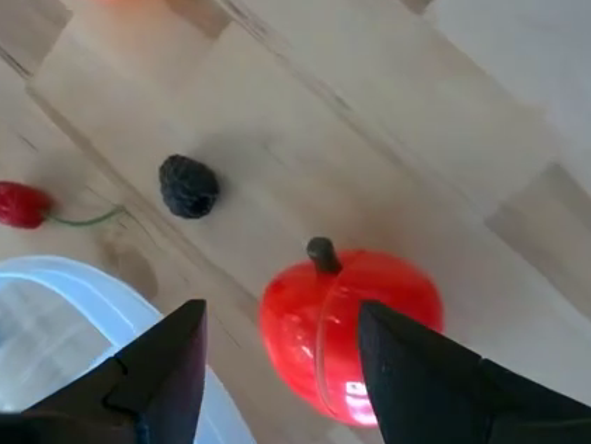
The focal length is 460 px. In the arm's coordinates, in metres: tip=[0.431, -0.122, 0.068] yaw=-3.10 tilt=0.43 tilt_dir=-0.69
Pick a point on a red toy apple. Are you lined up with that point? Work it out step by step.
Red toy apple: pixel (312, 298)
Going straight down, the gripper lands at: (315, 300)
Error right in the picture: about -0.002 m
Error up in the picture: about 0.000 m
Picture right, in the arm's axes = (cos(yaw), sin(yaw)) = (cos(-3.10), sin(-3.10)) = (-0.999, -0.042)
Picture up, in the arm's axes = (-sin(yaw), cos(yaw)) = (0.042, -0.999)
Move = error right * picture right + error up * picture up = -0.002 * (-0.999, -0.042) + 0.000 * (0.042, -0.999) = (0.002, 0.000) m
New position = tip + move = (0.431, -0.122) + (0.002, 0.000) = (0.433, -0.122) m
Distance to move = sqrt(0.002^2 + 0.000^2) = 0.002 m
Lined up (within 0.02 m)? 0.002 < 0.02, so yes
